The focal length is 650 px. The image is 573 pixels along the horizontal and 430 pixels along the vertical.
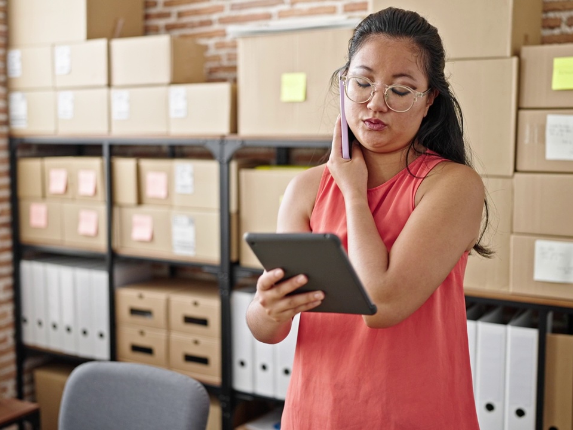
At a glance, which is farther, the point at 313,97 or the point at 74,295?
the point at 74,295

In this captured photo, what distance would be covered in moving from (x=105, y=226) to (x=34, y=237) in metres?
0.48

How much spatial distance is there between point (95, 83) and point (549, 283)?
6.93ft

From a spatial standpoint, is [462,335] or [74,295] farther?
[74,295]

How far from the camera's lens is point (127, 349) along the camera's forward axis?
3055 mm

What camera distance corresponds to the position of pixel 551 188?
2065 millimetres

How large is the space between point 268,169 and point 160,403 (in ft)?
4.23

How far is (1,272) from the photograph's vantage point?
334 centimetres

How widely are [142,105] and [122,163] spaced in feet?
0.94

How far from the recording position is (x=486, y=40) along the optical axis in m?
2.10

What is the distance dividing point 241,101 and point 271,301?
178 centimetres

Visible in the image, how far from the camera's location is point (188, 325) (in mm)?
2892

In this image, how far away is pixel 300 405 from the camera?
1.15m

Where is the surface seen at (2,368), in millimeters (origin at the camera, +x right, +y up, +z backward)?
(-1438, -779, -3342)

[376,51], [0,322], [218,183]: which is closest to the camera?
[376,51]

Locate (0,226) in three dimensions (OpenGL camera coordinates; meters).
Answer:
(-1.44, -0.06, -3.32)

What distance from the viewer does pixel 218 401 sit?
294 centimetres

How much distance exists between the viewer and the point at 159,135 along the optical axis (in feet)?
9.44

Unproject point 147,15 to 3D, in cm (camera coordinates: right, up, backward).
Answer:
(-72, 104, -341)

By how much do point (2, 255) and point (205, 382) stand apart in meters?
1.28

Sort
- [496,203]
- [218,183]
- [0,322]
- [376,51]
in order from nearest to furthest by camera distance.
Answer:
[376,51] < [496,203] < [218,183] < [0,322]

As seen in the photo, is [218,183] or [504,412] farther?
[218,183]

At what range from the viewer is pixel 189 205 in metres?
2.83
